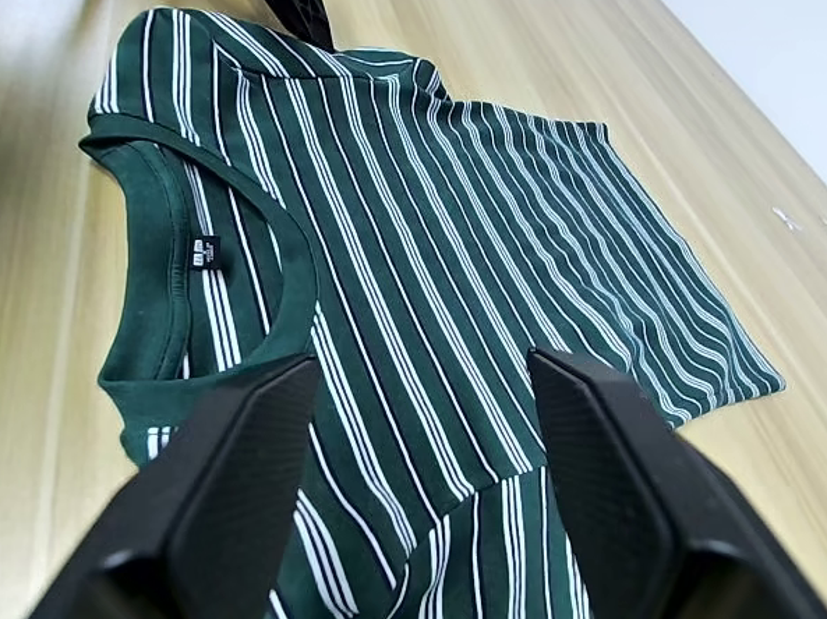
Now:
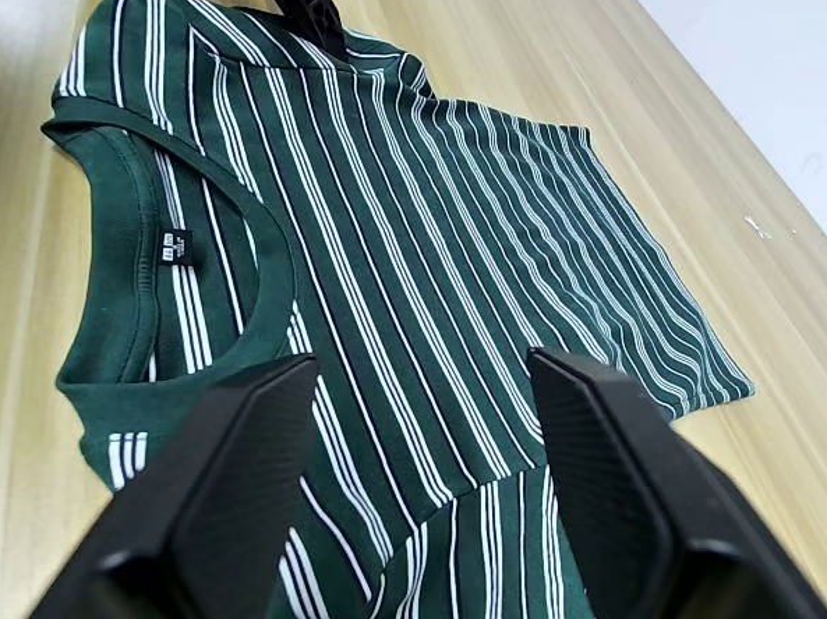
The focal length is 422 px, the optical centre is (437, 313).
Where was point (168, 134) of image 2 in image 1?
[195, 146]
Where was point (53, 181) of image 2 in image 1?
[91, 193]
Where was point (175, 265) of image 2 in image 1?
[204, 270]
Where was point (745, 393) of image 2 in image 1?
[775, 388]
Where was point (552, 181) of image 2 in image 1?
[570, 178]
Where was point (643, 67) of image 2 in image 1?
[662, 60]
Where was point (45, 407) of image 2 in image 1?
[88, 403]
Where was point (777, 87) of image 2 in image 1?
[803, 74]
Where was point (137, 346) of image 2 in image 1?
[171, 346]
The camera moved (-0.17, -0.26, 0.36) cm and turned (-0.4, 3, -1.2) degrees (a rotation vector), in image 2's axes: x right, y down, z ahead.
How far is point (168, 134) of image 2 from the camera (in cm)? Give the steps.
Match in image 1: (195, 146)
Lens distortion: small
With the camera's turn undone = (195, 146) rotated by (0.4, -3, 1.2) degrees = (168, 132)
Disparity in y = 132 - 134 = -2 px, too small to triangulate
Depth by eye ~ 19.7 cm
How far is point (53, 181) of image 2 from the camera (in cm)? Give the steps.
Match in image 1: (91, 193)
Lens distortion: small
With the camera's turn undone = (91, 193) rotated by (0.4, -3, 1.2) degrees = (54, 176)
Disparity in y = 176 - 181 = -5 px, too small to triangulate
Depth by eye ~ 17.1 cm
